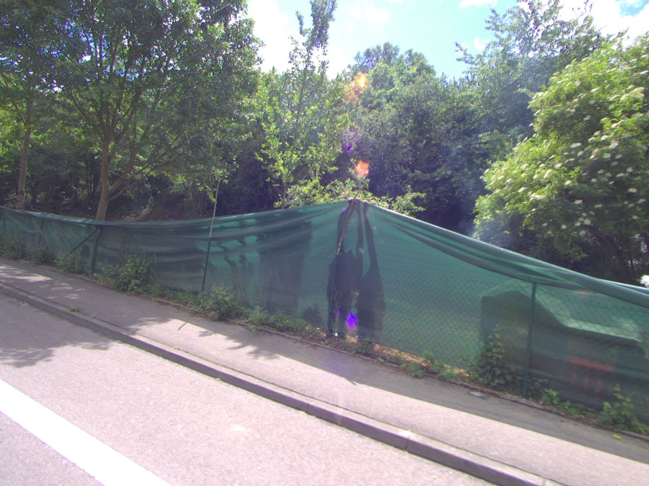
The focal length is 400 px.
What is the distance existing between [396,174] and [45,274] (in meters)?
14.1

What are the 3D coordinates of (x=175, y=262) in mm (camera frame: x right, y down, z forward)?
(-2983, 374, 8179)

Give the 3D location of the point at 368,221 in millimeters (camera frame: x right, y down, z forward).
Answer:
(646, -298, 5758)

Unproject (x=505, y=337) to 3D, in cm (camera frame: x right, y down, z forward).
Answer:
(209, 105, 451)

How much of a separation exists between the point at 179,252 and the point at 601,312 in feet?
23.0

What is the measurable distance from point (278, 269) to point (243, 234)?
0.94 meters

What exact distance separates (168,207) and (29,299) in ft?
86.7

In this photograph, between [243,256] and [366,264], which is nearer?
[366,264]

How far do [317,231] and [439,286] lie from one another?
2.07 meters

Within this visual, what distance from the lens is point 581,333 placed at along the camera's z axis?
170 inches

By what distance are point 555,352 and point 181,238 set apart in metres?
6.68

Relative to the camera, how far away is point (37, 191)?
27321 millimetres

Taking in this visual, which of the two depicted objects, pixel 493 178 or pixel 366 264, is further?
pixel 493 178

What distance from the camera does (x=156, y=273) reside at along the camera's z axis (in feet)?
26.4

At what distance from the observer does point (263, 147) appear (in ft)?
30.9

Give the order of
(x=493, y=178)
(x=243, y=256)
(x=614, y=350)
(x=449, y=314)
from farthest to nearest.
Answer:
(x=493, y=178), (x=243, y=256), (x=449, y=314), (x=614, y=350)

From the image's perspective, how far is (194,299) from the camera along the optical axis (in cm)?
773

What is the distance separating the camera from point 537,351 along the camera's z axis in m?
4.48

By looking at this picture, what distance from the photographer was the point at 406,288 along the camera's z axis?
17.9 ft

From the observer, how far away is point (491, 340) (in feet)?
15.6

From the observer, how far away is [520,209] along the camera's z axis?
8.34 meters

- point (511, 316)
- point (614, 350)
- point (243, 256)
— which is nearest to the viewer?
point (614, 350)

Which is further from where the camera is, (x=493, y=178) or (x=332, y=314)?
(x=493, y=178)
